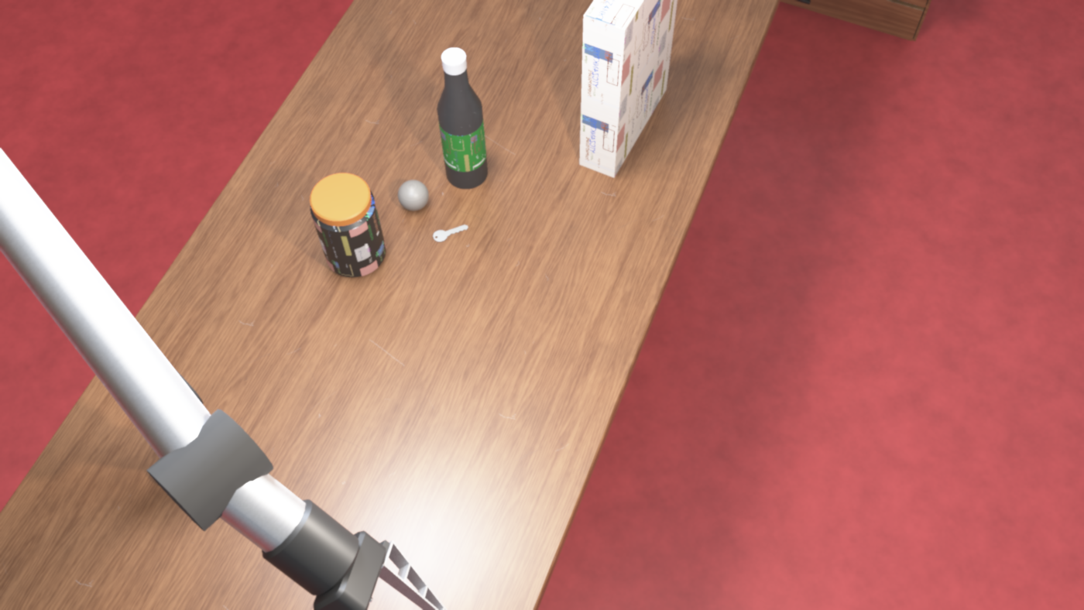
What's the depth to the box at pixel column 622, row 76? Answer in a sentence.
The box at pixel column 622, row 76 has a depth from the camera of 1.35 m.
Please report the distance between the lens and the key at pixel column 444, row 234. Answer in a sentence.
The key at pixel column 444, row 234 has a depth from the camera of 1.47 m.
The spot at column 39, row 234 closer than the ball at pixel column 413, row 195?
yep
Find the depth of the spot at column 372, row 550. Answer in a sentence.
Relative to the camera, the spot at column 372, row 550 sits at a depth of 0.83 m.
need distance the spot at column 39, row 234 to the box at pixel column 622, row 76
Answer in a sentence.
A string stretched from the spot at column 39, row 234 to the box at pixel column 622, row 76 would measure 0.77 m.
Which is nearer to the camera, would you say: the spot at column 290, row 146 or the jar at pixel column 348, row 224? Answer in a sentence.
When the spot at column 290, row 146 and the jar at pixel column 348, row 224 are compared by distance to the camera, the closer is the jar at pixel column 348, row 224.
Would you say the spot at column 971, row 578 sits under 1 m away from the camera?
nope
